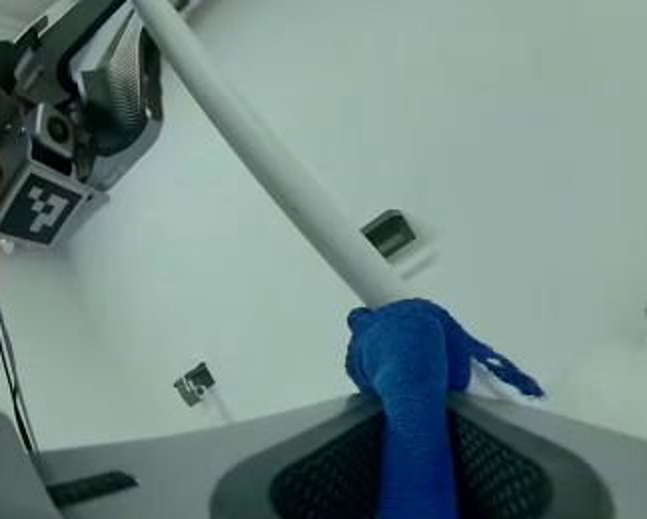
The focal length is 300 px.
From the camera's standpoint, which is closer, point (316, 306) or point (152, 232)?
point (316, 306)

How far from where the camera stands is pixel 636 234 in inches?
20.76

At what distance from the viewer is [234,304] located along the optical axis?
4.218ft

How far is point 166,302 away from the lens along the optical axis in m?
1.557

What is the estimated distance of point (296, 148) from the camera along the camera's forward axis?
3.477 feet

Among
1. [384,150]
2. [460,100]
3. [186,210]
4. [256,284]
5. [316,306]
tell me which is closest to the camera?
[460,100]

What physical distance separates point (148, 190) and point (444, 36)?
1545 mm

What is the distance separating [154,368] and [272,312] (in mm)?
1062

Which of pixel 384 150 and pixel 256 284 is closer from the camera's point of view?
pixel 384 150

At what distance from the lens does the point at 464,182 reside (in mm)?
774

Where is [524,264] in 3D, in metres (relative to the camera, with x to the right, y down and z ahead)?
(0.548, 0.018, 0.709)

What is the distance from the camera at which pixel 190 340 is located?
4.872 feet

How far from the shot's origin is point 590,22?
509 millimetres

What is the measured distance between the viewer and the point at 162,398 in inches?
68.58

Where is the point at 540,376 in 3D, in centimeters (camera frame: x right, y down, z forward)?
(61.8, 36.7, 70.8)

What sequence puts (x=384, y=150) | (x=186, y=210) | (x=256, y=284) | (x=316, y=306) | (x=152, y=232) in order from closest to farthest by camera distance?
1. (x=384, y=150)
2. (x=316, y=306)
3. (x=256, y=284)
4. (x=186, y=210)
5. (x=152, y=232)

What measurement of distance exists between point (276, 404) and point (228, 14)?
173.5 cm

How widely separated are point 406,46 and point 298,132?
0.469 m

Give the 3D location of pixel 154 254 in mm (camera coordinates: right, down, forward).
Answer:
(-878, -20, 1575)

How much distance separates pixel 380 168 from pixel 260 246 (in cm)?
54.3

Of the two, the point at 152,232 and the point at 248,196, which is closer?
the point at 248,196

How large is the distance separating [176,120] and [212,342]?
41.19 inches

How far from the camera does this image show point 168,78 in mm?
1454
